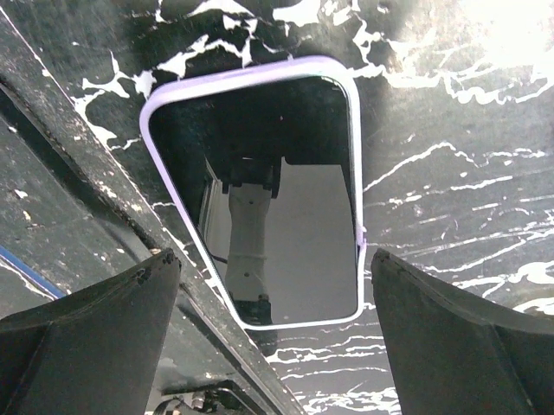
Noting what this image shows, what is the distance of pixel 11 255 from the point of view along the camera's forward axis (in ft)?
0.604

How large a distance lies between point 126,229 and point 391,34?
0.494 feet

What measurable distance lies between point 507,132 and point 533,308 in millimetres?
143

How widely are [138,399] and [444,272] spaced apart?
16.2 centimetres

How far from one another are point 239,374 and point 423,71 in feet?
0.888

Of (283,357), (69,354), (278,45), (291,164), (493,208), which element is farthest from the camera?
(283,357)

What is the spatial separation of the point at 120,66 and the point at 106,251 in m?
0.108

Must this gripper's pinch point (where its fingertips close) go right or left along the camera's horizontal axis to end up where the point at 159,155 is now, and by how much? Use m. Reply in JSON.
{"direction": "left", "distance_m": 0.043}

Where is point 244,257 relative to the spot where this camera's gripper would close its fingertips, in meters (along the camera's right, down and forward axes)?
(-0.015, 0.003, 0.018)

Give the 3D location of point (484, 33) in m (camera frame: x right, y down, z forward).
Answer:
(0.065, -0.056, 0.106)

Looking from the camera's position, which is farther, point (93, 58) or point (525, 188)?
point (525, 188)

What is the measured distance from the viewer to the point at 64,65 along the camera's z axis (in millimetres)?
114

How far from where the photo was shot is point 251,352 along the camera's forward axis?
10.19 inches

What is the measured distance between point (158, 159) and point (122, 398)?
80 millimetres

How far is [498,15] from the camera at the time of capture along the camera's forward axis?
103 millimetres

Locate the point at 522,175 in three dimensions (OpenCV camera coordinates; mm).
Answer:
(104, -15, 143)

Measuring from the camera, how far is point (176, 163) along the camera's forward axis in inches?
5.11

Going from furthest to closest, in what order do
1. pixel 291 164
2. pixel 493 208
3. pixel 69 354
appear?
pixel 493 208
pixel 291 164
pixel 69 354

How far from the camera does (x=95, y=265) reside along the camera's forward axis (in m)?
0.193

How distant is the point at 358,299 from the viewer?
0.625 ft

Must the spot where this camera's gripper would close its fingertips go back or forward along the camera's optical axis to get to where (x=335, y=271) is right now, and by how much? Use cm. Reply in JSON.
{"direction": "forward", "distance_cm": 2.3}

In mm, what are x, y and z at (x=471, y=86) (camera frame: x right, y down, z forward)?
(68, -43, 118)

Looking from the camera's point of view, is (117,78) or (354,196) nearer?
(117,78)

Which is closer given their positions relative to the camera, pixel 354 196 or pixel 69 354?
pixel 69 354

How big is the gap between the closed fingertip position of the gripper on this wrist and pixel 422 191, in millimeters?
72

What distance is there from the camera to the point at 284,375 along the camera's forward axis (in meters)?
0.283

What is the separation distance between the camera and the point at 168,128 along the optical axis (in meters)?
0.119
